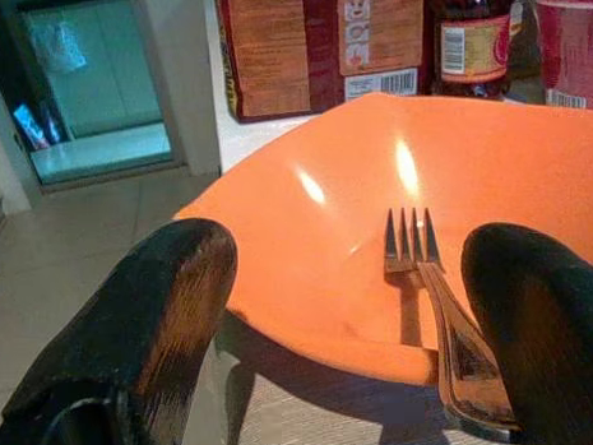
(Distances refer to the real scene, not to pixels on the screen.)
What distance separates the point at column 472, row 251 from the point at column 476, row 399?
0.028 meters.

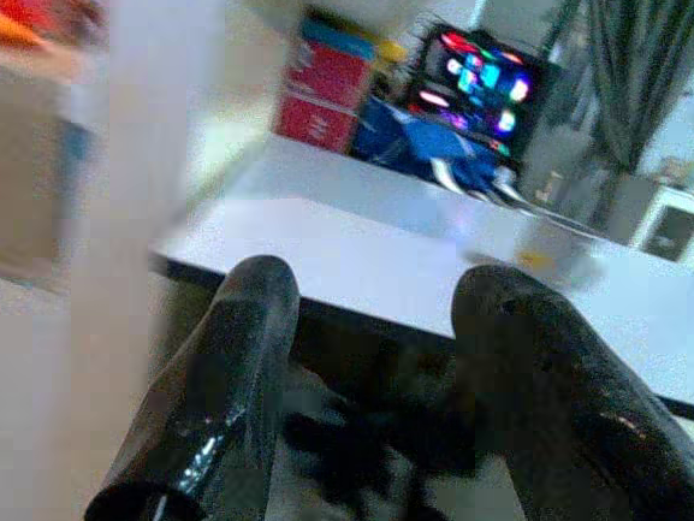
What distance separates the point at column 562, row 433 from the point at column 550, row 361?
0.010 meters.

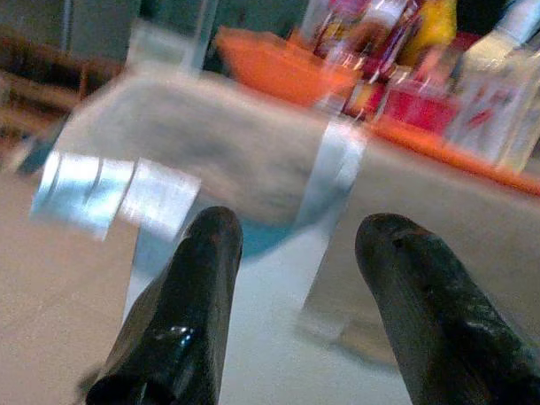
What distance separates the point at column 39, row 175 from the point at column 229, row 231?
0.276 meters.

